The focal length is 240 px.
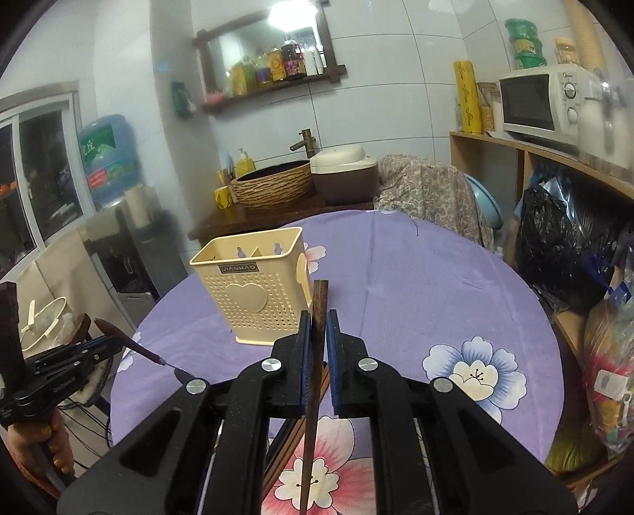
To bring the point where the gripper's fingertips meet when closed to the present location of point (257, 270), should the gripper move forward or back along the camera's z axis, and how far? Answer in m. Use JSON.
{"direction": "forward", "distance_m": 0.135}

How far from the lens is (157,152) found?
2.765 feet

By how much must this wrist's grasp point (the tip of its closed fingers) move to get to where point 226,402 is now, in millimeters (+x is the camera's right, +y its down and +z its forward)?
(-30, 10, -67)

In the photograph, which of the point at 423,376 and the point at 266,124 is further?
the point at 266,124

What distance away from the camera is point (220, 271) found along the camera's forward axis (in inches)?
10.85

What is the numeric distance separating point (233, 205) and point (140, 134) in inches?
24.41

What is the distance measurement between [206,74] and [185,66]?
0.469ft

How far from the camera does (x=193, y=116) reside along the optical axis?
98.1cm

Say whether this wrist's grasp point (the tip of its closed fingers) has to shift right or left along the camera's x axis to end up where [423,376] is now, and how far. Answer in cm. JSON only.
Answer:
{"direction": "right", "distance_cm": 12.5}

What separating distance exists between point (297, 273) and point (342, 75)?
1.143 m

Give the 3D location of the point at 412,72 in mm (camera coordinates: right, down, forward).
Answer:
(474, -913, 894)

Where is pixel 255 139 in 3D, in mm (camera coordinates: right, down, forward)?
(-333, -622, 1169)

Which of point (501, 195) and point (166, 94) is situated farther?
point (501, 195)

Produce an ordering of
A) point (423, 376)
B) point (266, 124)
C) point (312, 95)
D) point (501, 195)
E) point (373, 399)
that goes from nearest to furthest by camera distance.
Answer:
point (373, 399) → point (423, 376) → point (501, 195) → point (312, 95) → point (266, 124)

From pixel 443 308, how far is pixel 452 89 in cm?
120.8

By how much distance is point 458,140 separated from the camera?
1015mm

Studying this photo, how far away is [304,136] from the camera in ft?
3.486

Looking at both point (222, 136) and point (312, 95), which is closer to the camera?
point (312, 95)

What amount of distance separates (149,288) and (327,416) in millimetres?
1026

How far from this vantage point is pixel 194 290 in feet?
1.682

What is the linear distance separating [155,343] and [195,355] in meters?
0.116

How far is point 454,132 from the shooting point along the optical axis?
979 mm

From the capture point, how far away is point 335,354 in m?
0.087

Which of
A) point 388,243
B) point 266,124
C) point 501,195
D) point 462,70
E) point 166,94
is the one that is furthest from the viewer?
point 266,124

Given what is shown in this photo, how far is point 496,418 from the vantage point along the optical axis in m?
0.163

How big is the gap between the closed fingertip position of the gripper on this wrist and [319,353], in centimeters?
1.8

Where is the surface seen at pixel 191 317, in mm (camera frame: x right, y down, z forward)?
(-250, 122, 426)
